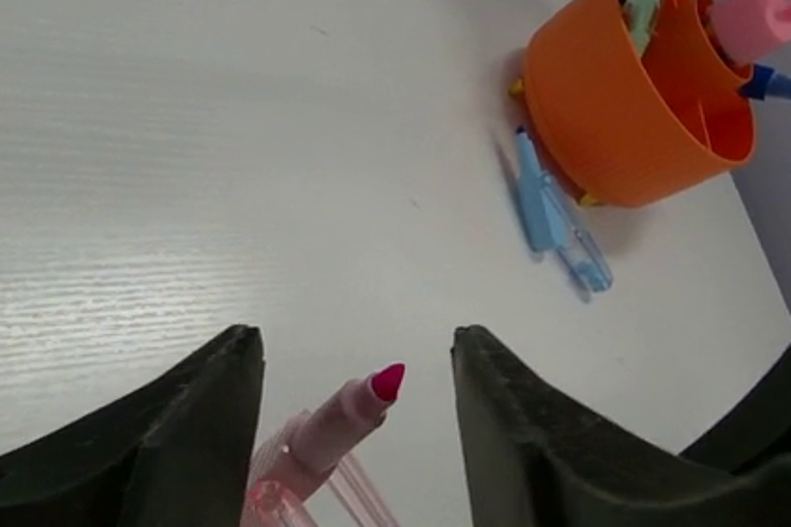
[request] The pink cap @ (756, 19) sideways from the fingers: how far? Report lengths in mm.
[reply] About 218mm right, I think.
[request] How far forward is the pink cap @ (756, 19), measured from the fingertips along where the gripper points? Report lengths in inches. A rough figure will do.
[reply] Approximately 11in.
